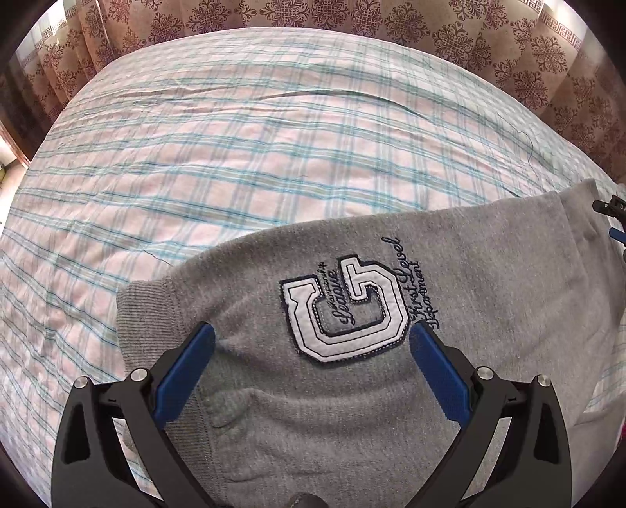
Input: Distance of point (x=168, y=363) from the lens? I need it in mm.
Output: Approximately 72 millimetres.
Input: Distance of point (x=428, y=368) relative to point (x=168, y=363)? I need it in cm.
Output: I'd say 10.5 centimetres.
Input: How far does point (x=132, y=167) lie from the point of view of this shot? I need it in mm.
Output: That's 166 millimetres.
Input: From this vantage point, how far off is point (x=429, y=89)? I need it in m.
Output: I'd say 0.213 metres.
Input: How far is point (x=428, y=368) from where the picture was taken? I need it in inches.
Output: 3.4 inches.
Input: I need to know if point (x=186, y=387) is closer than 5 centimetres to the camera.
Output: No
